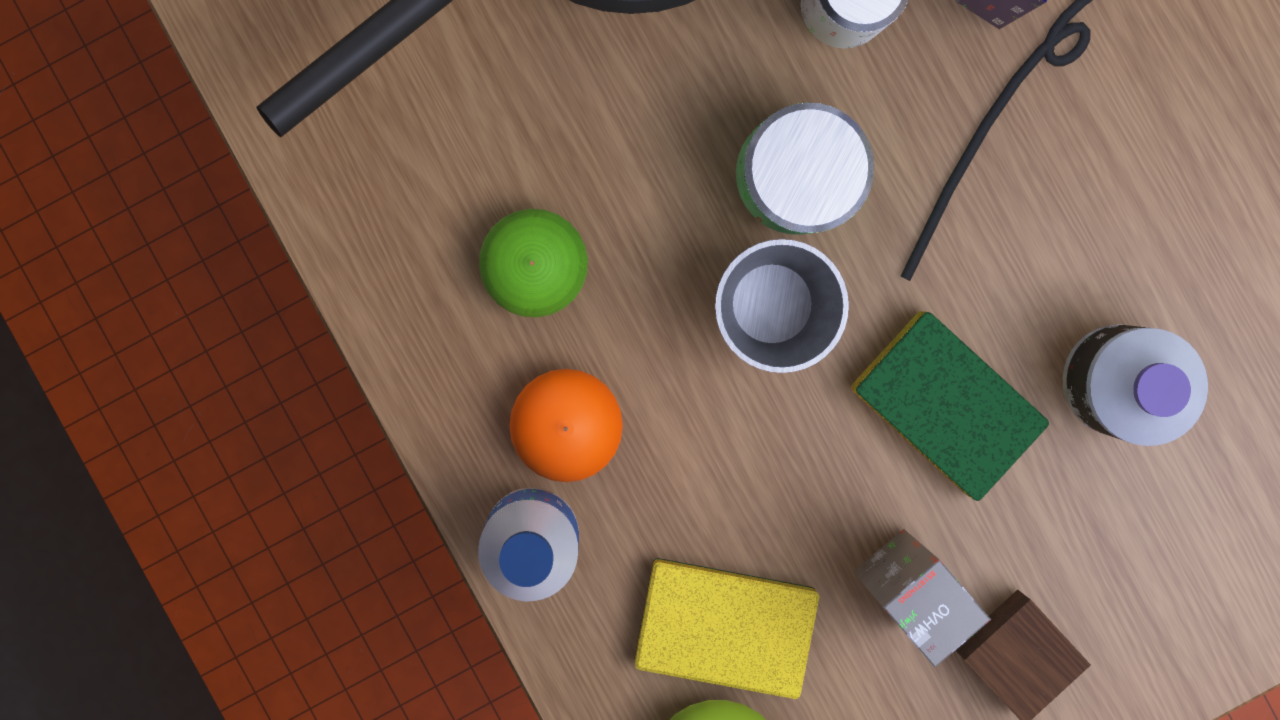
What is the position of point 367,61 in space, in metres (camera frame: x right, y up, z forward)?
(-0.152, 0.167, 1.613)

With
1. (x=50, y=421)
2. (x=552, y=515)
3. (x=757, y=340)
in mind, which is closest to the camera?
(x=552, y=515)

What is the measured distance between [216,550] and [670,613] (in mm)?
848

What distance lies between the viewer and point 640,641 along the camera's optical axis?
5.675ft

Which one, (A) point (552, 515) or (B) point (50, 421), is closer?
(A) point (552, 515)

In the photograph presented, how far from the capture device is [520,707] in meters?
2.493

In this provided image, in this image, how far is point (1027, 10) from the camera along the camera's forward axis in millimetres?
1624

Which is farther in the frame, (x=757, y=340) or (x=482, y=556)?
(x=757, y=340)

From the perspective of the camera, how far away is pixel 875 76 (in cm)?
174.7

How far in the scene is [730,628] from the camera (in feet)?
5.673

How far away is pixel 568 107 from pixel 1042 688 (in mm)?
449

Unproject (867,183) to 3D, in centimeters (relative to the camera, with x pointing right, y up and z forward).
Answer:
(12.9, 10.0, 164.1)

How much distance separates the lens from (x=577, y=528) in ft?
5.637

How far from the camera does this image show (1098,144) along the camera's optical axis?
1.751 metres

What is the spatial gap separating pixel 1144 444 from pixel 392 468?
0.970 meters

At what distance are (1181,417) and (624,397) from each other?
1.103 ft

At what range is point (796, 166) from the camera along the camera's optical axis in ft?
5.376
